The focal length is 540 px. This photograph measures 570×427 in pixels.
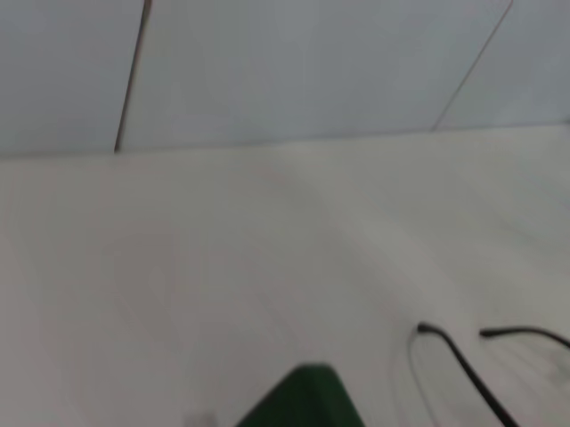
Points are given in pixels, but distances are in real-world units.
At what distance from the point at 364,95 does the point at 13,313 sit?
13.77 inches

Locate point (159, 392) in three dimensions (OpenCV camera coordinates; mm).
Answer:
(-65, 97, 300)

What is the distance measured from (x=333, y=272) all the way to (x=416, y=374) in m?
0.094

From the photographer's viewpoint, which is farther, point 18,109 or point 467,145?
point 467,145

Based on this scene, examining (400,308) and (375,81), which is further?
(375,81)

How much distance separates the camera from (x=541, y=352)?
0.406m

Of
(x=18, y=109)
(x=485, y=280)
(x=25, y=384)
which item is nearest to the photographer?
(x=25, y=384)

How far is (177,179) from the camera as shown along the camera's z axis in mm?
441

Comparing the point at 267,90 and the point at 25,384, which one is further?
the point at 267,90

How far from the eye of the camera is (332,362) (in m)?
0.346

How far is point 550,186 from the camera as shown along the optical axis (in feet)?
2.070

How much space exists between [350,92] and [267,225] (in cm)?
15.8

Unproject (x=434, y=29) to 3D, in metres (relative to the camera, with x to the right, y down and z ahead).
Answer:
(0.138, -0.167, 0.489)

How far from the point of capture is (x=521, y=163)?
65.2 cm

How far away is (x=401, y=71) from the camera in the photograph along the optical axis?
1.672 feet

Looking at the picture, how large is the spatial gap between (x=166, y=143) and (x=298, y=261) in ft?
0.491

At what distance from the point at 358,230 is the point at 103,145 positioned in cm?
21.6

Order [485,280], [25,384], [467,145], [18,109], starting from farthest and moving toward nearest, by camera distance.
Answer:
1. [467,145]
2. [485,280]
3. [18,109]
4. [25,384]

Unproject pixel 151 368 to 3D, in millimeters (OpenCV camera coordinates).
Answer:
(-72, 87, 309)

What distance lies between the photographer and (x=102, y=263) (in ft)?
1.163

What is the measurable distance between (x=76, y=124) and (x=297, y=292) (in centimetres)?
20.0

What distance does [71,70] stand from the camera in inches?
14.30

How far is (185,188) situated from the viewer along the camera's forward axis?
1.431 ft
